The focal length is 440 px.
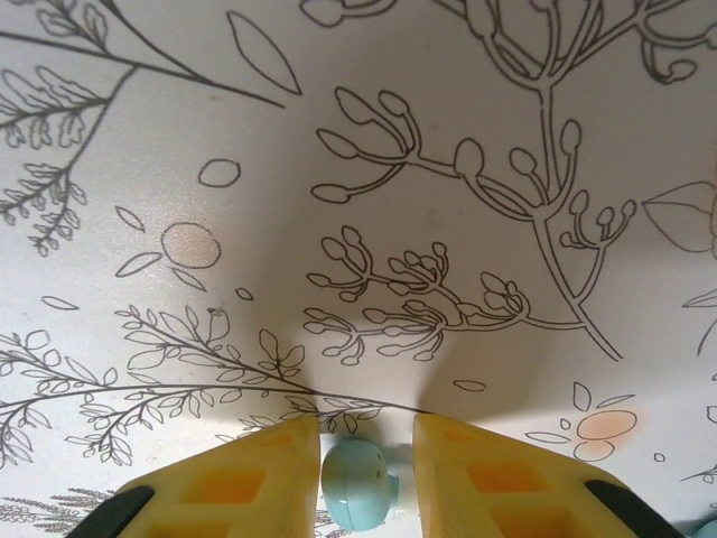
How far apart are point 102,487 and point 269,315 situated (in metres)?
0.076

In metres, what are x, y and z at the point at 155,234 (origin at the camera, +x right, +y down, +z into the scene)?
(-0.032, -0.005, 0.067)

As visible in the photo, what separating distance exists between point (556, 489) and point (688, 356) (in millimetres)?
45

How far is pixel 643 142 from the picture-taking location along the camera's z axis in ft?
0.194

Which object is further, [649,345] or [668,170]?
[649,345]

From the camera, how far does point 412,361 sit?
0.084m

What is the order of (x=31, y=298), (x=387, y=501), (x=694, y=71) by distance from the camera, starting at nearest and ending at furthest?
(x=694, y=71) → (x=31, y=298) → (x=387, y=501)

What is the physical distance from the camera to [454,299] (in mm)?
75

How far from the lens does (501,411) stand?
0.093 metres

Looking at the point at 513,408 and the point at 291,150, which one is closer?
the point at 291,150

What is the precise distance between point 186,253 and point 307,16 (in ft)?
0.128

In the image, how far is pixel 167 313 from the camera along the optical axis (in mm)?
76

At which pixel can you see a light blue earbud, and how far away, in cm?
[356,485], 9.1 cm

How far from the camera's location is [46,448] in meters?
0.100

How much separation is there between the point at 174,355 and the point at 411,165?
57 mm

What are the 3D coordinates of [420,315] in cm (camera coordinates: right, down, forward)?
(1.0, 0.8, 7.7)

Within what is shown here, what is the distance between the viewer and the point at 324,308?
0.249ft

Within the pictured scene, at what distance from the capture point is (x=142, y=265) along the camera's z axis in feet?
0.230
